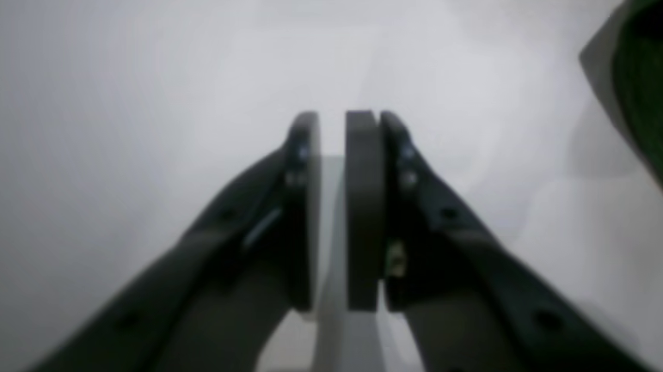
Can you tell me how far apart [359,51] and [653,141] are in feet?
0.282

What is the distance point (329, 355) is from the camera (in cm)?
13.5

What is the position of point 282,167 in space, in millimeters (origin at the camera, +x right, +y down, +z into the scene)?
(-10, -4, 98)

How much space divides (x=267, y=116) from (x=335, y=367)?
0.248 feet

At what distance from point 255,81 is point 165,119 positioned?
0.031 m

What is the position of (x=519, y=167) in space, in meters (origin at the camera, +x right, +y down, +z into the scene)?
(0.053, -0.005, 0.131)

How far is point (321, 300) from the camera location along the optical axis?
136 mm

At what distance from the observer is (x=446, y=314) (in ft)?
0.260

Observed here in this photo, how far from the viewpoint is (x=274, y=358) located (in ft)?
0.450

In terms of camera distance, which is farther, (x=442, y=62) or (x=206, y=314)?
(x=442, y=62)

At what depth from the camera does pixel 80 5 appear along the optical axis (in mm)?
152

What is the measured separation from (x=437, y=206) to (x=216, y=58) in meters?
0.092

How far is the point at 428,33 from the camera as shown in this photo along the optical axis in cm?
13.6

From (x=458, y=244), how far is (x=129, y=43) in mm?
126

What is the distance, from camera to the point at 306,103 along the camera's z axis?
14.0cm

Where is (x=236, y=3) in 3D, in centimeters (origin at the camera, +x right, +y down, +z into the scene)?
(-2.9, -5.7, 14.4)

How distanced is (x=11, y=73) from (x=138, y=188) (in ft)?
0.197

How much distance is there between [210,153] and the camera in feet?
0.469

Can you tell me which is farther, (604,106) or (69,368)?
(604,106)

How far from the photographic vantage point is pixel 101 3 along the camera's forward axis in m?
0.151

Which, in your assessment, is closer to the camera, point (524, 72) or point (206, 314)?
point (206, 314)
